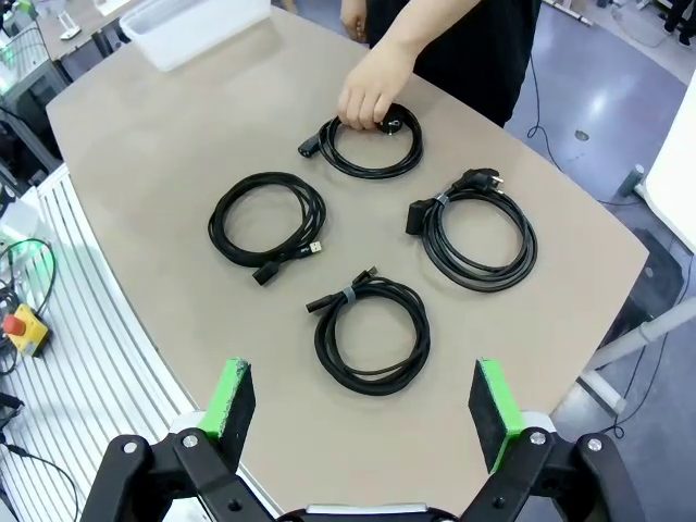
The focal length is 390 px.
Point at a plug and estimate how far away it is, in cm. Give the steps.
Pixel: (419, 207)
Opposite edges: (410, 233), (423, 200)
Size in pixels = √((423 - 410)² + (233 - 200)²) = 35 px
Real size ≈ 4.6 cm
Distance from the camera = focal length × real size / size in pixels = 390 × 4.6 / 35 = 51.3 cm
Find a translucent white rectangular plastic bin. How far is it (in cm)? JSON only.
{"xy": [172, 32], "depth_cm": 62.0}
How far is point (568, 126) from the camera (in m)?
1.764
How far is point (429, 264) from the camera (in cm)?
48.4
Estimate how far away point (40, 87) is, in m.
1.842
